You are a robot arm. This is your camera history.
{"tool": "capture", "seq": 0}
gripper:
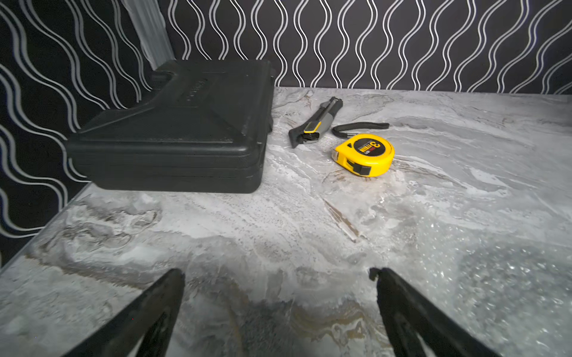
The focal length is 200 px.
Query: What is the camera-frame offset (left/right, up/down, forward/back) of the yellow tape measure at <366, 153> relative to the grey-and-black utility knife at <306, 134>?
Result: 63 millimeters to the right, 29 millimeters down and 47 millimeters back
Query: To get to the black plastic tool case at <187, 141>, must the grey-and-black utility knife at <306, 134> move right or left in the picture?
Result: Left
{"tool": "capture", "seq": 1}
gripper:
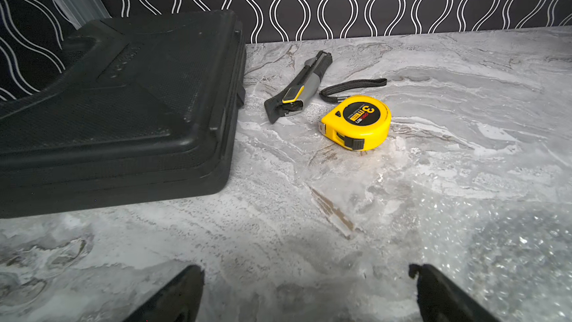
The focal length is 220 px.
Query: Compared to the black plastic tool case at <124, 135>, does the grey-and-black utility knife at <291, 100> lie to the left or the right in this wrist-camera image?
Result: Right
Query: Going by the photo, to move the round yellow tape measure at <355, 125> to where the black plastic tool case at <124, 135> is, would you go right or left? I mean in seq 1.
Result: Left
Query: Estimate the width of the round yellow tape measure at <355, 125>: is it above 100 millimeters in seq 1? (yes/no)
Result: No
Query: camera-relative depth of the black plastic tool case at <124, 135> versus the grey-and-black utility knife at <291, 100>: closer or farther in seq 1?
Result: Closer
